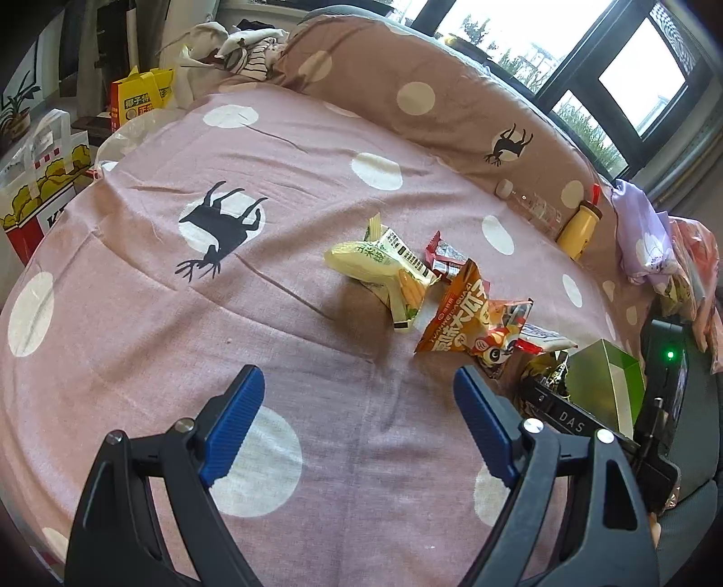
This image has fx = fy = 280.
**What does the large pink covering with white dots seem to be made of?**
It seems to be made of fabric.

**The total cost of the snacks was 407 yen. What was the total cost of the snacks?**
The total cost of the snacks was 407 yen.

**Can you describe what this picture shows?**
A gripper with two blue-padded fingers reaches over a pink cloth with white dots and dark deer shapes, where several snack packets lie, with bags, bottles and a window around the edges.

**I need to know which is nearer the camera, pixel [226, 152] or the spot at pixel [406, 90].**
pixel [226, 152]

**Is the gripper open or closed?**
The gripper is open.

